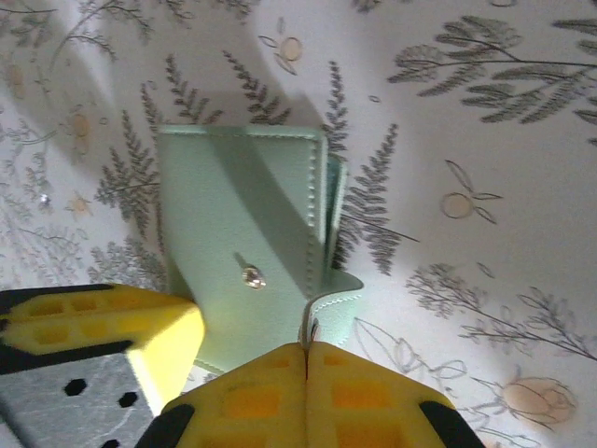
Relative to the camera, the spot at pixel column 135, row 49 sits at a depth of 15 cm.
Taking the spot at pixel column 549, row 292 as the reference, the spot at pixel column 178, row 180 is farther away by 3 cm.
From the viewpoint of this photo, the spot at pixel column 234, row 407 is 7 cm away.
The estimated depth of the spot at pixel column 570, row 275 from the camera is 10 cm.
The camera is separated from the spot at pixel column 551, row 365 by 11 cm.
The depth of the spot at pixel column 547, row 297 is 10 cm.
